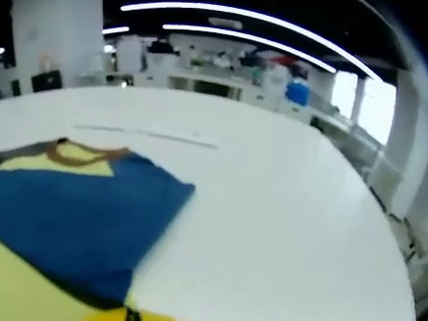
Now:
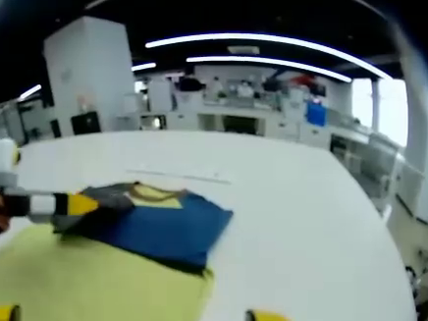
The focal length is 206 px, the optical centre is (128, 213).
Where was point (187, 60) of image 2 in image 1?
[163, 27]
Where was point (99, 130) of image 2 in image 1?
[60, 87]
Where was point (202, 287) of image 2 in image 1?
out of view
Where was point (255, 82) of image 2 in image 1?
[233, 56]
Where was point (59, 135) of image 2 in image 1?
[18, 95]
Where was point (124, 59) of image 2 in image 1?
[95, 20]
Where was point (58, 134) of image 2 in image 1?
[17, 94]
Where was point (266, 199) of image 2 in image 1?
[267, 176]
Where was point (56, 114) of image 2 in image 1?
[17, 74]
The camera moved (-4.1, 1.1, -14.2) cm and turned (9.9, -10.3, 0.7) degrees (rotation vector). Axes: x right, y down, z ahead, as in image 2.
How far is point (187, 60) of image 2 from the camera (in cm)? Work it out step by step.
In image 1: (163, 27)
Lens distortion: too large to triangulate
Depth ≈ 479.5 cm
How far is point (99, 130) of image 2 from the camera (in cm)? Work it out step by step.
In image 1: (60, 87)
Lens distortion: too large to triangulate
Depth ≈ 277.3 cm
